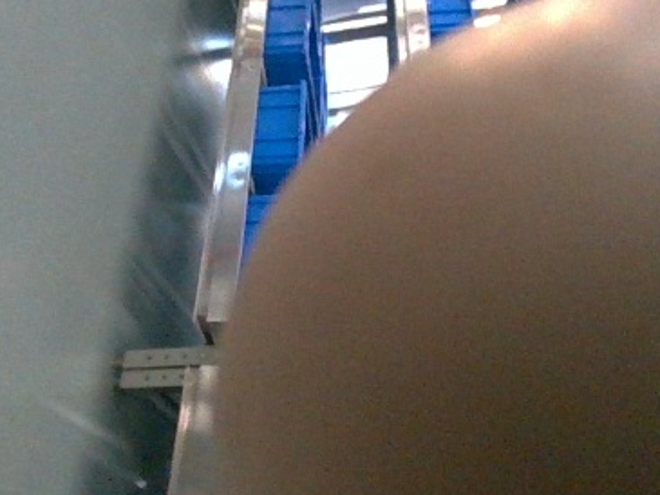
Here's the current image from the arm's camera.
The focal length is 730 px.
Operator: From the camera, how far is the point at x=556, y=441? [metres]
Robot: 0.062 m
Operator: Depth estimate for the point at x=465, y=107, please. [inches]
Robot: 2.9 in
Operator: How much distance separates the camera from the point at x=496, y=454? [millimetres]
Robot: 63 mm
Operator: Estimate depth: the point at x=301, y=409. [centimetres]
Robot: 7.2 cm
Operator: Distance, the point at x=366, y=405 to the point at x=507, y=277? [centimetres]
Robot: 1.8 cm
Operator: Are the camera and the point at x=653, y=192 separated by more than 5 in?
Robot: No
